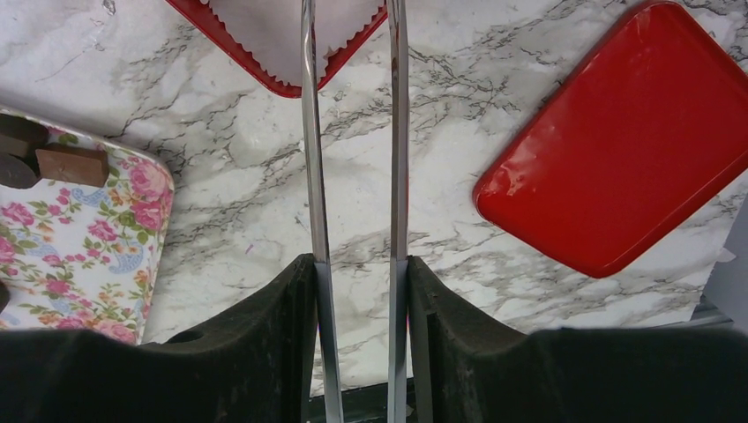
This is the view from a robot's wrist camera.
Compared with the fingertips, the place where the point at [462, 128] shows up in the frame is higher.
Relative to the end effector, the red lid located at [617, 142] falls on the right.
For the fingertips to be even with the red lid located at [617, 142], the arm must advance 15.0 centimeters.
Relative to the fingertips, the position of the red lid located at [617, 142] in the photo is higher.
